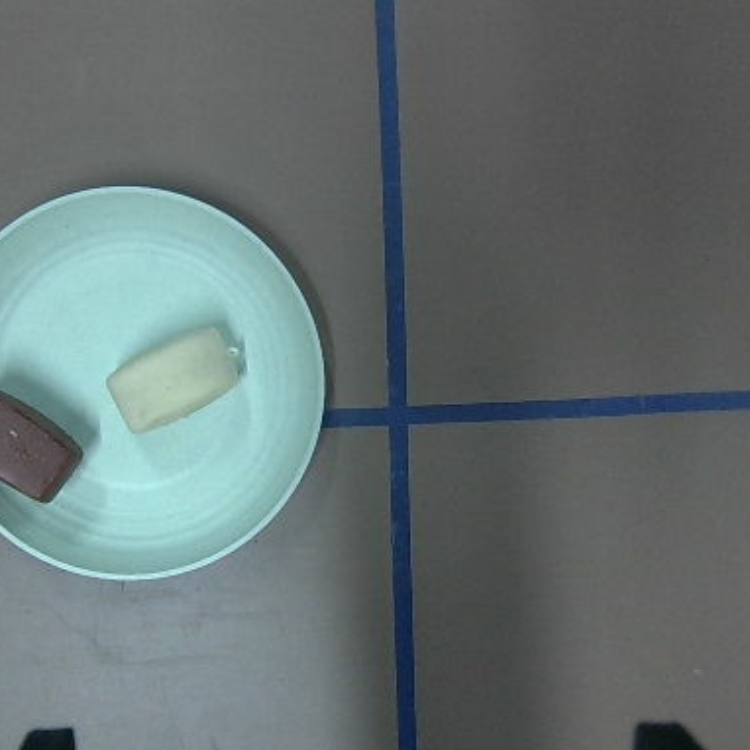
If a sheet slid horizontally across the camera's lens and covered the brown bun at pixel (14, 440) before the cream bun at pixel (169, 379), which side did it come in from, left or right?
(a) right
(b) left
=> b
To slide the brown bun at pixel (14, 440) toward the cream bun at pixel (169, 379), which way should I push it, right or left, from the camera's view?
(a) right
(b) left
=> a
